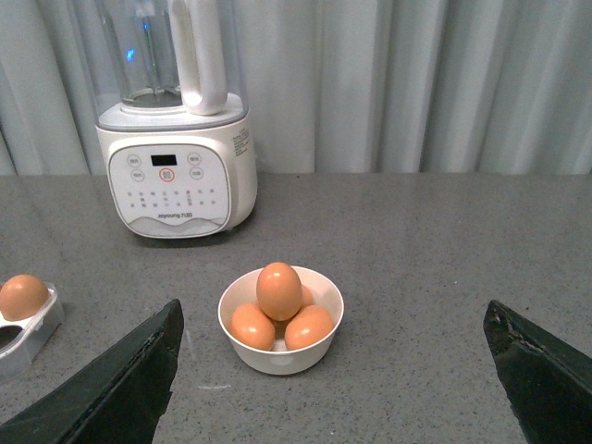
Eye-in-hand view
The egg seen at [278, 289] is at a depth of 33.1 centimeters.
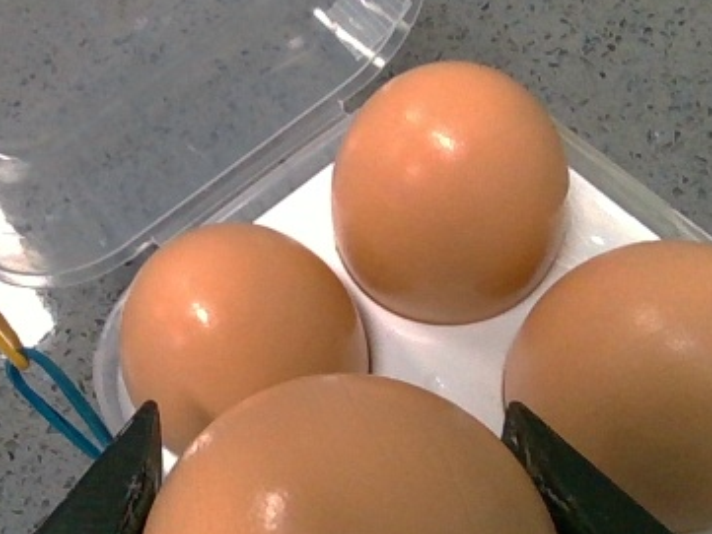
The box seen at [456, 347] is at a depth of 14.4 centimeters.
